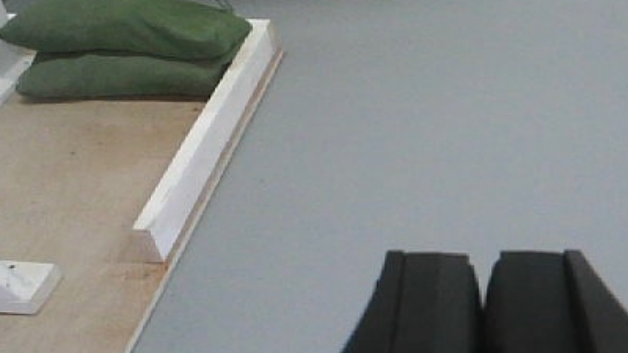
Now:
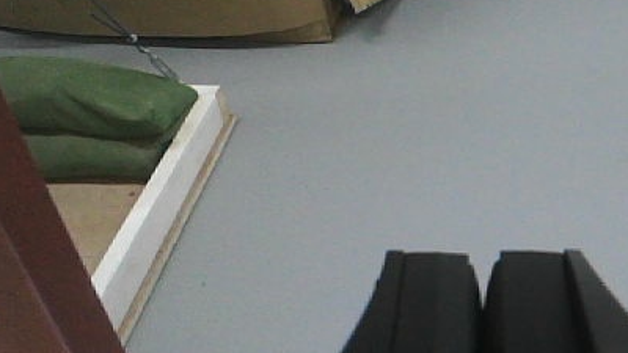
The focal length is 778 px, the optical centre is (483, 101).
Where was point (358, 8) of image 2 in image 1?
out of view
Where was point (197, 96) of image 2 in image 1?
[251, 27]
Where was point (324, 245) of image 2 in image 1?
[365, 152]
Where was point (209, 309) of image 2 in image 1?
[267, 199]
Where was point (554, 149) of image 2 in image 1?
[569, 78]
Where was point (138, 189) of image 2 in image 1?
[201, 104]
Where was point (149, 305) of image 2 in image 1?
[216, 195]
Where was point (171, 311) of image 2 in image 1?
[235, 200]
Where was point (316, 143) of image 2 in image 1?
[355, 72]
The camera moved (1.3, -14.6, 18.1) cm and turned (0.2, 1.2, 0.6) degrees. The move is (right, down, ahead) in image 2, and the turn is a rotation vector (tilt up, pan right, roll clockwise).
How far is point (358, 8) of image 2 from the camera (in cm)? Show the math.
Same point in image 1: out of view, so can't triangulate
Estimated depth ~ 184.7 cm
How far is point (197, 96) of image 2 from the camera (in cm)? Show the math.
Same point in image 1: (251, 27)
Lens distortion: small
Without the rotation = (251, 27) rotated by (-0.2, -1.2, -0.6) degrees = (232, 32)
Shift in y = 32 - 96 = -64 px
Pixels from centre = 32 - 101 = -69 px
Depth = (focal length * move down - pixels from centre * move ahead) / shift = (778 * (-14.6) - (-69) * 18.1) / (-64) = (-11358.8 - (-1248.9)) / (-64) = -10109.9 / (-64) = 158.0 cm
